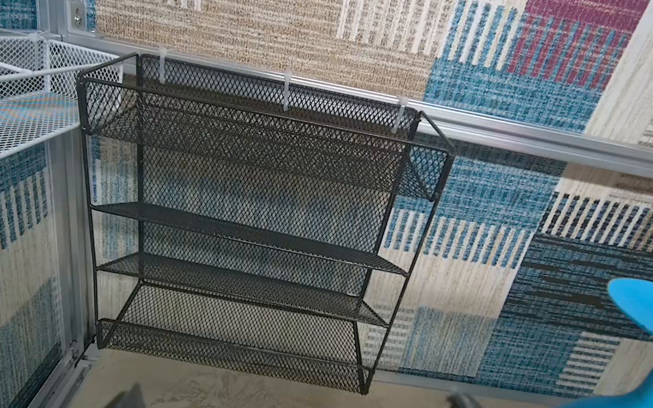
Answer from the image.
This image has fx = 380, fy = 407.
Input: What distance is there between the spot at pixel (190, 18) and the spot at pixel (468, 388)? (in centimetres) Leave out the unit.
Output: 65.4
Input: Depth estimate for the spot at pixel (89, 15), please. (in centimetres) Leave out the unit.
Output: 41.4
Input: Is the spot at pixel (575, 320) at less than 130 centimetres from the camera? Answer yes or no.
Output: Yes.
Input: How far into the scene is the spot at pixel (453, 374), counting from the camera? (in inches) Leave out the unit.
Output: 25.5
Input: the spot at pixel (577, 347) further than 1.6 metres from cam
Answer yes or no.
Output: No.
